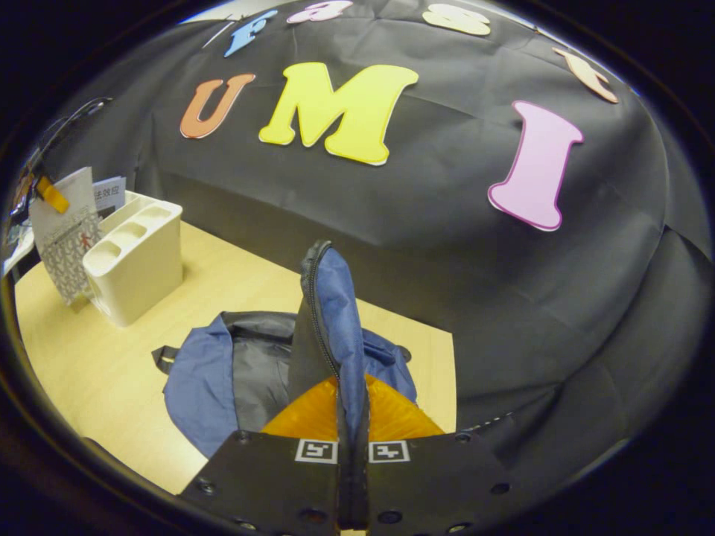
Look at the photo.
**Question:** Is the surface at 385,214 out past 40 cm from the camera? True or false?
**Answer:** true

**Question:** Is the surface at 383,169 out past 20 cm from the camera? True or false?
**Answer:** true

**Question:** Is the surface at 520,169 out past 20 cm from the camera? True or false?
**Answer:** true

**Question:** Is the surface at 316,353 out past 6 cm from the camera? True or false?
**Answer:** true

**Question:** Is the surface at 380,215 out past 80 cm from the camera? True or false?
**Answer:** false

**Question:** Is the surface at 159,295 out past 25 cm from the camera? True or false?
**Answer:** true

